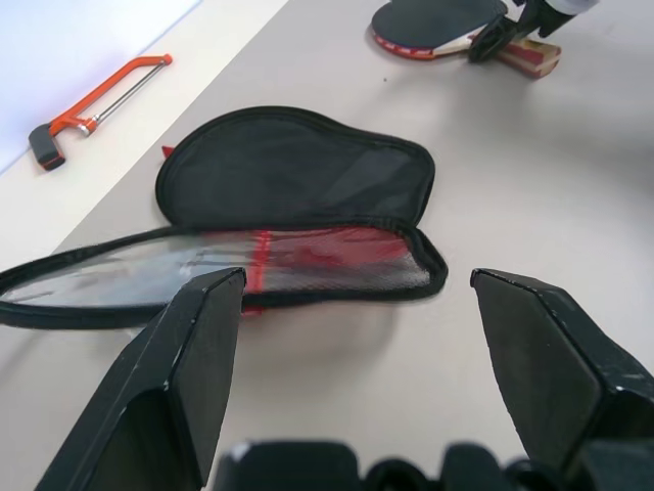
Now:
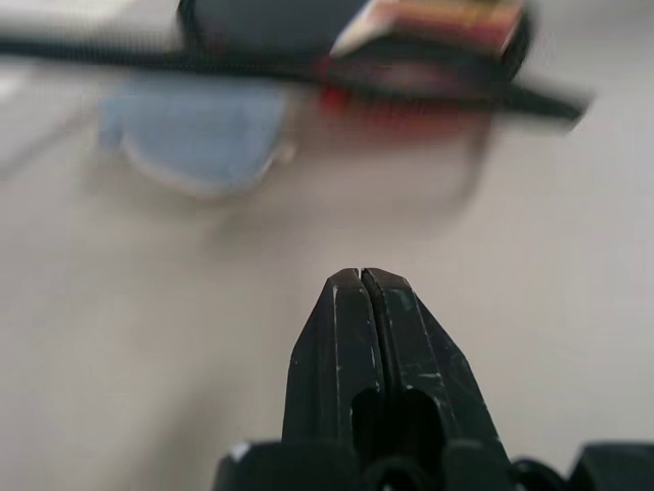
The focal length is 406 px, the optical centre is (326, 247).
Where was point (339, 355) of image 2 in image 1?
on the gripper
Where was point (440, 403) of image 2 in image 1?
on the gripper
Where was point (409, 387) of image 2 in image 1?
on the gripper
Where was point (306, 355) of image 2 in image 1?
on the gripper
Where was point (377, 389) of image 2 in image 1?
on the gripper
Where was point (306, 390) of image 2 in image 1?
on the gripper
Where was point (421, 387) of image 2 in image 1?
on the gripper
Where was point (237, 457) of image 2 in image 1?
on the gripper
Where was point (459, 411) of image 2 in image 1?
on the gripper
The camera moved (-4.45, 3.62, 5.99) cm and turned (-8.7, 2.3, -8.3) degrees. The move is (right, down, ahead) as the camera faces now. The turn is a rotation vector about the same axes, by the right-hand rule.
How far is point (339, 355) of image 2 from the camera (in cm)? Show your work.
In image 1: it moves with the camera, so can't triangulate
Depth by eye ≈ 6.4 cm
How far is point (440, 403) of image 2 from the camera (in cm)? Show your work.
In image 1: it moves with the camera, so can't triangulate
Depth by eye ≈ 5.8 cm
